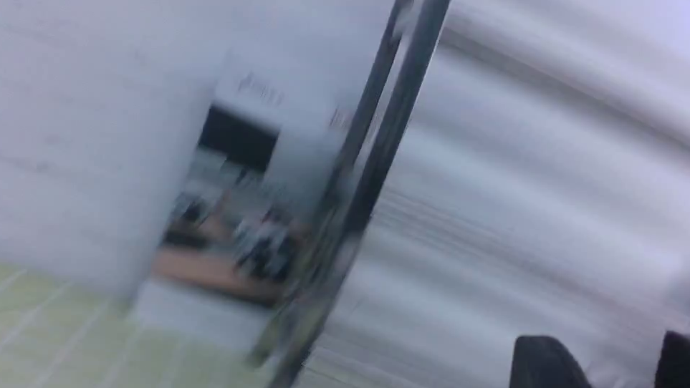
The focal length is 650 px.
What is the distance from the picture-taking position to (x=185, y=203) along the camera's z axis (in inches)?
23.96

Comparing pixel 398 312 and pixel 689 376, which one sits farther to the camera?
pixel 398 312

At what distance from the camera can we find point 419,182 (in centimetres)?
59.4

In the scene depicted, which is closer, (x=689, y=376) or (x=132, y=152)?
(x=689, y=376)

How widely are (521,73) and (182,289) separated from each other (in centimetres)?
37.3

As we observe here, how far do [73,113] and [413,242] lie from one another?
0.342 m

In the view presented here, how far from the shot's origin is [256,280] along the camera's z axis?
62.2cm

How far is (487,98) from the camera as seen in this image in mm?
578

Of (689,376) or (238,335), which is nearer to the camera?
(689,376)

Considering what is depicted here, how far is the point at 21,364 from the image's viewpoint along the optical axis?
0.505 meters

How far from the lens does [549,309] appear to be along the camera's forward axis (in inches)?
24.71

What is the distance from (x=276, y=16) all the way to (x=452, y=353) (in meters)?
0.362

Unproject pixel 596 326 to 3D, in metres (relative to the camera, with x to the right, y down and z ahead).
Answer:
(0.249, 0.132, 0.631)

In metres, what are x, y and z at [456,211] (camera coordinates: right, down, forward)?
(0.103, 0.016, 0.599)

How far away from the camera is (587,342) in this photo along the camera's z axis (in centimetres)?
63.3

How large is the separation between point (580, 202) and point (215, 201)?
0.340m

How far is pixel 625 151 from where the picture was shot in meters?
0.588

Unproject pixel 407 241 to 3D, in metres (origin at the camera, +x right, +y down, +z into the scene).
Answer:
(0.060, 0.046, 0.614)

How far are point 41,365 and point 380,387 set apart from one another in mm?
305

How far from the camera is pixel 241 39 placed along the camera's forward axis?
60.1 cm

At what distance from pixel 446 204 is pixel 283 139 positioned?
162mm
